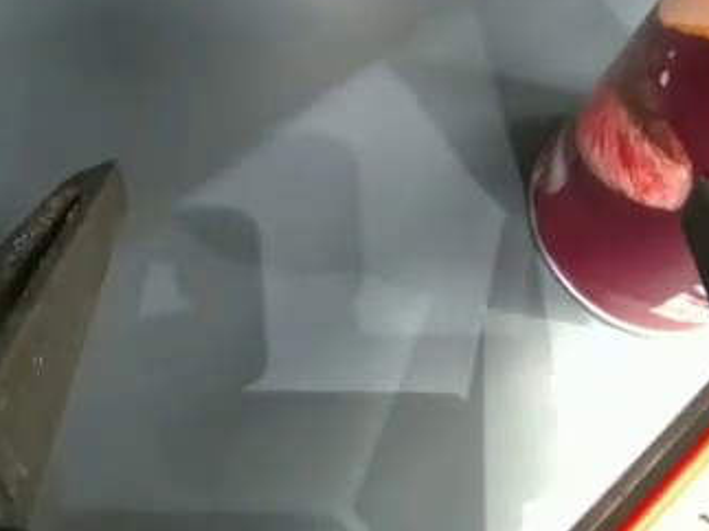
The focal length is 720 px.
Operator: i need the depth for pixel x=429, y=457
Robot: Around 167 mm.
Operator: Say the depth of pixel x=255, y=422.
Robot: Around 166 mm.
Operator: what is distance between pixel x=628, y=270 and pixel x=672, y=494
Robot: Around 55 mm.
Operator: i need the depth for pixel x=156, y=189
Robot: Around 182 mm.
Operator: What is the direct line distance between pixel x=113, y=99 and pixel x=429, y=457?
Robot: Around 123 mm.
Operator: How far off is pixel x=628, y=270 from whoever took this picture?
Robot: Around 156 mm.
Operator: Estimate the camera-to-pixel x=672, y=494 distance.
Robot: Around 167 mm.
